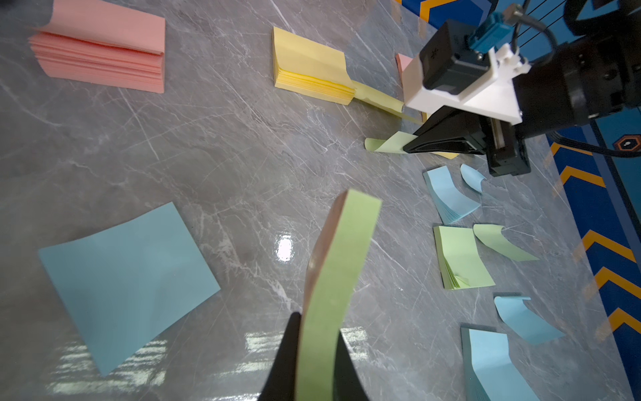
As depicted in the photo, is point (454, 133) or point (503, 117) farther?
point (454, 133)

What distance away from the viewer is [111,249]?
0.153m

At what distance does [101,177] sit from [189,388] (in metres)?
0.160

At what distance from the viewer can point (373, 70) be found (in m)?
0.352

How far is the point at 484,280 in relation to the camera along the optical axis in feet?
0.990

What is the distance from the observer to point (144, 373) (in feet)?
0.501

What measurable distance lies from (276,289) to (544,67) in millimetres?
270

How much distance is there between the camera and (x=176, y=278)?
0.551 ft

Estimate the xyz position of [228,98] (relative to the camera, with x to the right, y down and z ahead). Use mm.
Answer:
(-88, -96, 232)

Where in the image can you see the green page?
(333, 263)

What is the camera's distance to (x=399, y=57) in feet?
1.252

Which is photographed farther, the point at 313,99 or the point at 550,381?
the point at 550,381

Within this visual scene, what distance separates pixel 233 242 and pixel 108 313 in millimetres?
87

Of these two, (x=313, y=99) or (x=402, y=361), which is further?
(x=313, y=99)

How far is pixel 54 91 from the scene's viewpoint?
0.172 metres

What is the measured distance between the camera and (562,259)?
44.9 cm

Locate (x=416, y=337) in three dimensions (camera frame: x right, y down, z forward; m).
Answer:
(0.117, 0.148, 0.252)

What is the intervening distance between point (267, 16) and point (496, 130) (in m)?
0.285
